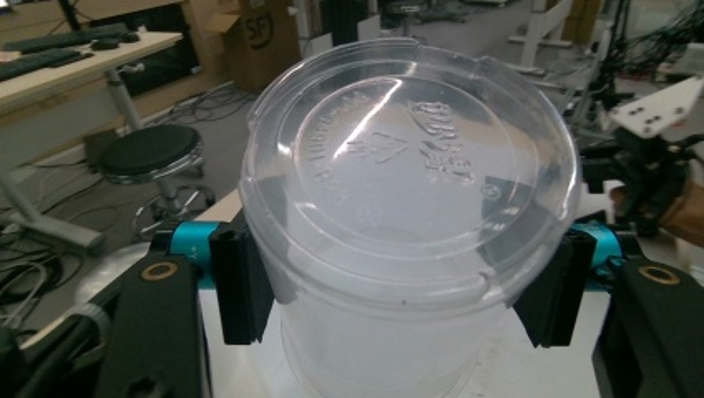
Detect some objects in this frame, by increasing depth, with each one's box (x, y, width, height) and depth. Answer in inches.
- black round stool: [98, 124, 118, 116], 44.3 in
- black keyboard: [0, 48, 86, 33], 48.2 in
- black computer mouse: [90, 38, 30, 13], 52.5 in
- wooden desk: [0, 32, 181, 217], 55.5 in
- black keyboard: [3, 23, 127, 30], 56.4 in
- cardboard box: [206, 0, 95, 91], 95.3 in
- cardboard box: [563, 0, 38, 45], 114.3 in

